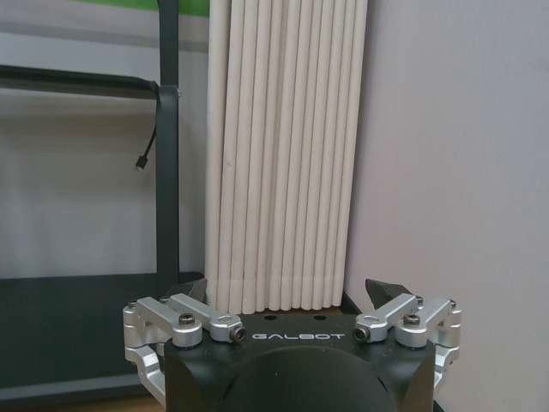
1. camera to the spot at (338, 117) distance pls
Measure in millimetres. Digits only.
844
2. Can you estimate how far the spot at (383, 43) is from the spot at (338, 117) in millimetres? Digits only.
194
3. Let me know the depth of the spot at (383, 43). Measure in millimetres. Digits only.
786
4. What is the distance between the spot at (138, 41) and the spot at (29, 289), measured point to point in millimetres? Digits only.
691
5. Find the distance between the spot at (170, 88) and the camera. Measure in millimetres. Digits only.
681
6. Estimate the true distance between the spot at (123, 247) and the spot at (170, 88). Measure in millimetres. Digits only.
509
